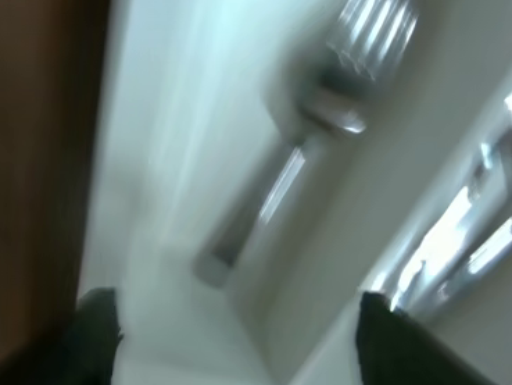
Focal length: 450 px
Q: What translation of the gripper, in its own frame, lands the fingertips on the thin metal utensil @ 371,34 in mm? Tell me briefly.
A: Reaching the thin metal utensil @ 371,34 means the fingers travel 52mm right, 38mm up and 103mm forward.
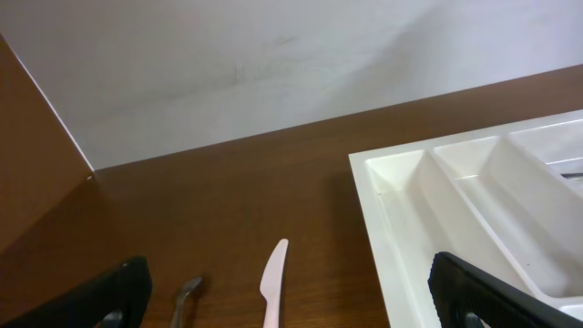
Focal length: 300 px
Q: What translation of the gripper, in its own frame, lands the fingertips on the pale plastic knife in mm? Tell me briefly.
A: Reaching the pale plastic knife means the fingers travel 22mm left, 164mm down and 137mm forward.
